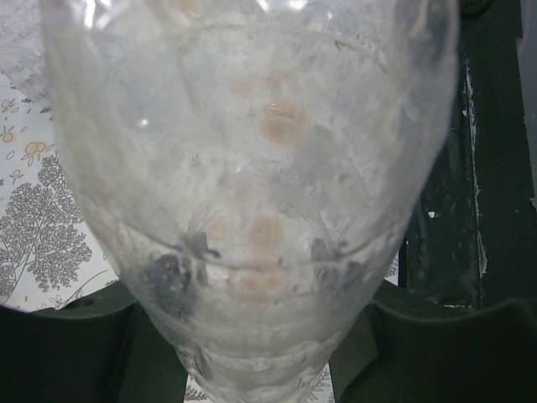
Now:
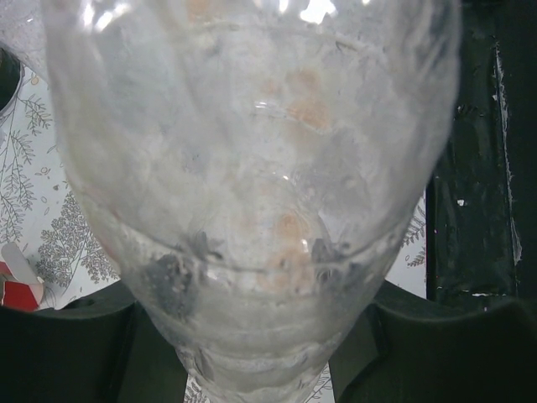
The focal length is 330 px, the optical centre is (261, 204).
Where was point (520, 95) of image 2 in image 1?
[487, 112]
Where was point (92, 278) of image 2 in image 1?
[40, 286]
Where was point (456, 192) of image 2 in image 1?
[428, 204]
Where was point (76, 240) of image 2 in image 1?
[23, 243]
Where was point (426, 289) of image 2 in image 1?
hidden
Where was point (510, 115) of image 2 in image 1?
[478, 131]
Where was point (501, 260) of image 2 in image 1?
[468, 272]
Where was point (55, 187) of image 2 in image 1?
[0, 182]
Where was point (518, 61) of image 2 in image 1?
[486, 80]
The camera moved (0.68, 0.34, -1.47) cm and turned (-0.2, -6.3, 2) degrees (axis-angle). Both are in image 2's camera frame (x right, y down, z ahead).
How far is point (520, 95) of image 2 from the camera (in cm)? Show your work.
In image 1: (487, 112)
Lens distortion: small
With the camera's turn undone = (487, 112) rotated by (0.2, 6.3, -2) degrees = (541, 93)
Disparity in x = 541 − 520 = 21 px
Pixels from centre = 541 − 261 = 280 px
Depth = (focal length × move right − pixels from centre × move ahead) ÷ disparity = (330 × 0.68 − 280 × (-1.47)) ÷ 21 = (224.4 − (-411.6)) ÷ 21 = 636 ÷ 21 = 30.3 cm
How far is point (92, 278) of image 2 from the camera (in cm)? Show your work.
In image 1: (40, 286)
Lens distortion: small
With the camera's turn undone = (40, 286) rotated by (0.2, 6.3, -2) degrees = (92, 286)
Disparity in y = 286 − 278 = 8 px, too small to triangulate
Depth ≈ 28.6 cm
